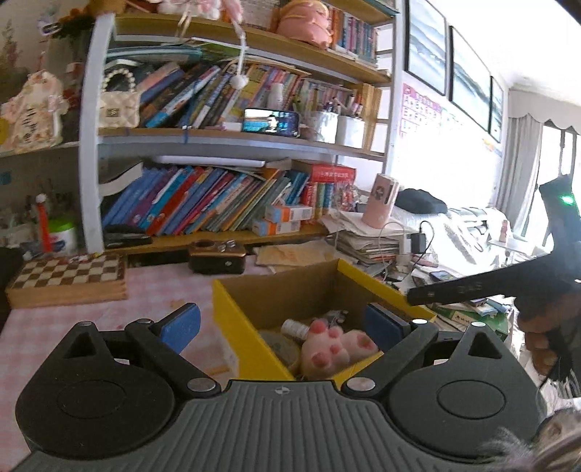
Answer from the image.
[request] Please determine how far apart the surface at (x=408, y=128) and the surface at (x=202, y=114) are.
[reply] Roughly 48.0 in.
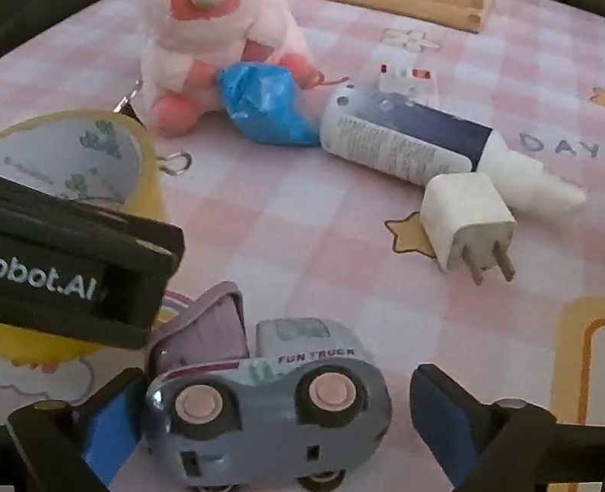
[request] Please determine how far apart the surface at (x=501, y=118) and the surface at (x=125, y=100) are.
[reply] Roughly 7.9 in.
